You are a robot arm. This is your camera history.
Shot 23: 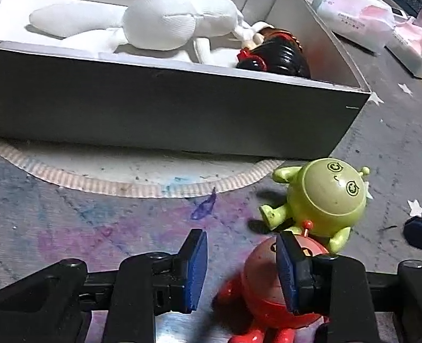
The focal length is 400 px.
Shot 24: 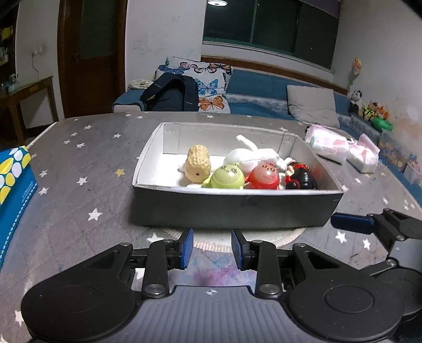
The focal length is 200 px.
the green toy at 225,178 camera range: 27.3 centimeters.
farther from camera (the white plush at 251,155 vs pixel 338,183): The white plush at 251,155.
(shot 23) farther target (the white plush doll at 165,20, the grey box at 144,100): The white plush doll.
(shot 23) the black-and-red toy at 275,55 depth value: 28.3 centimeters.
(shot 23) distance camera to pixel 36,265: 18.4 centimeters.
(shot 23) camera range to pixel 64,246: 19.7 centimeters.
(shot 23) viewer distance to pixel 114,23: 29.2 centimeters.
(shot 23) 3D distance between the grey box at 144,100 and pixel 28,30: 15.4 centimeters.
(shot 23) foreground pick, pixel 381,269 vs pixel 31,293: Pixel 31,293.
